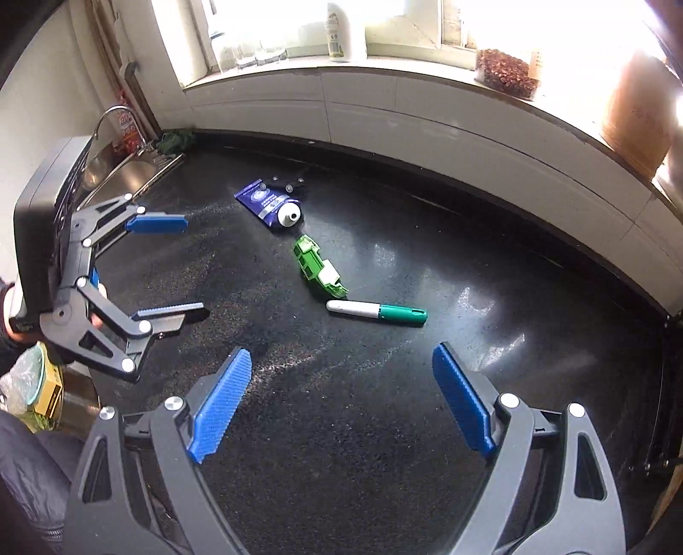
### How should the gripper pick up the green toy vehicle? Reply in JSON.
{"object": "green toy vehicle", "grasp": "across its narrow sides", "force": "gentle", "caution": "avoid bumping the marker beside it"}

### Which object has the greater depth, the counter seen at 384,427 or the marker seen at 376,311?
marker

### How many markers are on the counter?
There is one marker on the counter.

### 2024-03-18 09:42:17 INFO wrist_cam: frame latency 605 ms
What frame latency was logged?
605 ms

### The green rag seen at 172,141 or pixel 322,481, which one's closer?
pixel 322,481

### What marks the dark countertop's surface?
It has pale scuffs and smudges, along with some shiny reflections.

